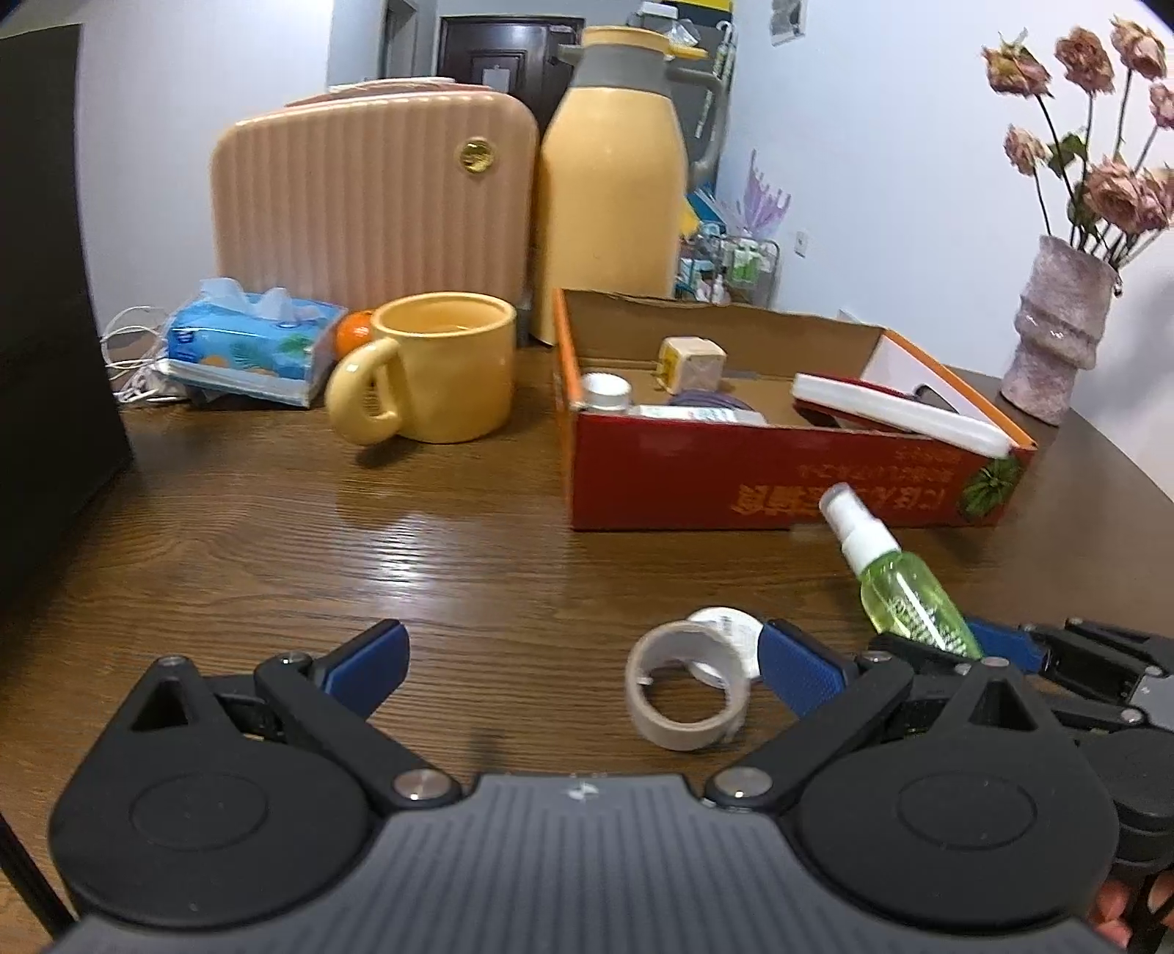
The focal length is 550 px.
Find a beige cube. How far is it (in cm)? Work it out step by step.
Location: (687, 362)
Edges: (657, 363), (723, 368)
Size in the image = √((723 - 657)² + (368 - 363)²) = 66 px
Physical size ≈ 5.4 cm
Depth = focal length × physical size / size in the image = 550 × 5.4 / 66 = 45.0 cm
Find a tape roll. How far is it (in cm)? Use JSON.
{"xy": [682, 641], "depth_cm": 20.0}
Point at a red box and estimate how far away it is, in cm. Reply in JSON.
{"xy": [633, 472], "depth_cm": 26.7}
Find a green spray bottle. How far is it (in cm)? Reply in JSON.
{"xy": [902, 597], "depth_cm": 18.1}
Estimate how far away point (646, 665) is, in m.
0.195
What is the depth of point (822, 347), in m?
0.474
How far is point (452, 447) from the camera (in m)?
0.347
